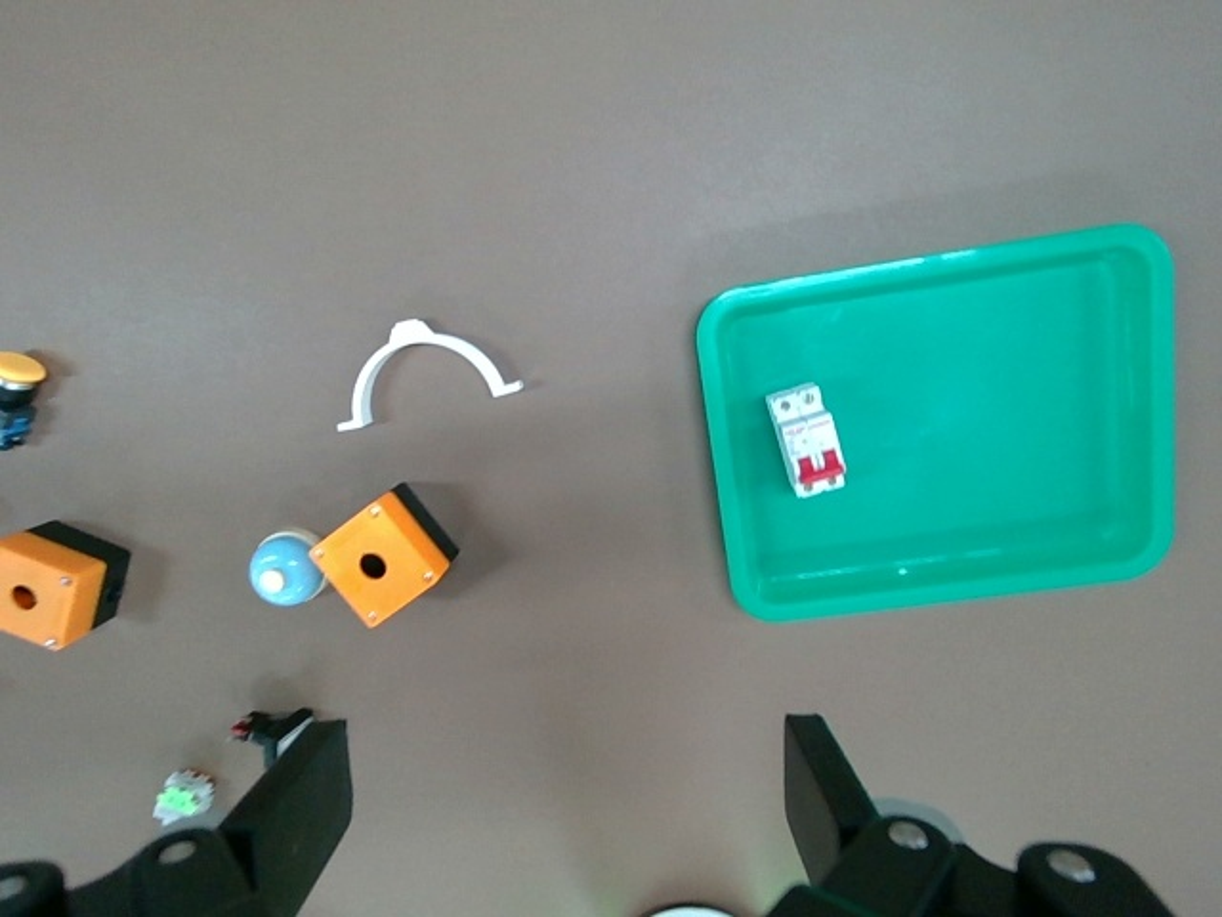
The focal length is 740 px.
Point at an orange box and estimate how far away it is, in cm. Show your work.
Pixel: (388, 554)
Endpoints: (338, 593), (433, 519)
Size in the image = √((433 - 338)² + (593 - 519)²) = 120 px
Physical size ≈ 9.2 cm
Distance = focal length × physical size / size in the image = 740 × 9.2 / 120 = 56.7 cm
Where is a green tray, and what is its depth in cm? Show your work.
Pixel: (995, 381)
Endpoints: (713, 455), (1173, 395)
Size in the image = √((1173 - 713)² + (455 - 395)²) = 464 px
Physical size ≈ 33.3 cm
Distance = focal length × physical size / size in the image = 740 × 33.3 / 464 = 53.1 cm
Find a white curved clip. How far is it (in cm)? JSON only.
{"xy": [409, 333], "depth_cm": 56.9}
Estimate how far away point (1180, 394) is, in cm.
54.9
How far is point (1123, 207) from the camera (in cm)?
52.3
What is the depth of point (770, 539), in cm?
59.9
